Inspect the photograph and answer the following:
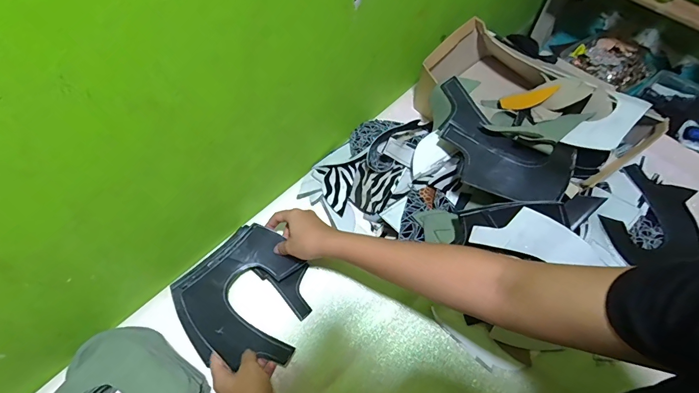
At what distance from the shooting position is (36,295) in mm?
401

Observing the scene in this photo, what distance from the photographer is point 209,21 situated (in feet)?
1.114

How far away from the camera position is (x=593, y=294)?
11.18 inches

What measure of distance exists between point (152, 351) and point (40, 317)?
0.126 meters

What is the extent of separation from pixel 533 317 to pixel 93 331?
54.9 cm

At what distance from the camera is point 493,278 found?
14.86 inches

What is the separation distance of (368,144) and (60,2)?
0.449m

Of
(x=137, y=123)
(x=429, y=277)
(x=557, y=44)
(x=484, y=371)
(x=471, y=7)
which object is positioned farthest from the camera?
(x=471, y=7)

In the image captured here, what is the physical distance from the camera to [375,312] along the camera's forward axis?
548mm

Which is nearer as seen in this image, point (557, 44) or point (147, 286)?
point (147, 286)

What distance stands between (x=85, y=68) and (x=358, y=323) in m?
0.433

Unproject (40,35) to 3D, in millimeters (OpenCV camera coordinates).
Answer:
(-214, -111, 260)

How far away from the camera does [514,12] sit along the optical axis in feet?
3.505

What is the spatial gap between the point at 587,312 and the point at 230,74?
388mm

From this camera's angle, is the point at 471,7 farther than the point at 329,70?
Yes

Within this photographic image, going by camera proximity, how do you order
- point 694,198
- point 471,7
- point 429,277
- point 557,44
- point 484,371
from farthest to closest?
point 471,7, point 557,44, point 694,198, point 484,371, point 429,277

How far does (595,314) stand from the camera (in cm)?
27.9

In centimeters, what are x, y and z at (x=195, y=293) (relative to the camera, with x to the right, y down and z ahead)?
(-20.9, 13.2, 50.9)

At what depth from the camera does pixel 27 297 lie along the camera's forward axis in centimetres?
39.4

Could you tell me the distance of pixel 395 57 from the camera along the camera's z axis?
660 mm

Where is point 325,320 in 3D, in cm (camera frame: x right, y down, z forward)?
(-3.4, 17.7, 53.9)

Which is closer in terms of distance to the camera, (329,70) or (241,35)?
(241,35)

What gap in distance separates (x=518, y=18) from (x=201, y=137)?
102.5 cm
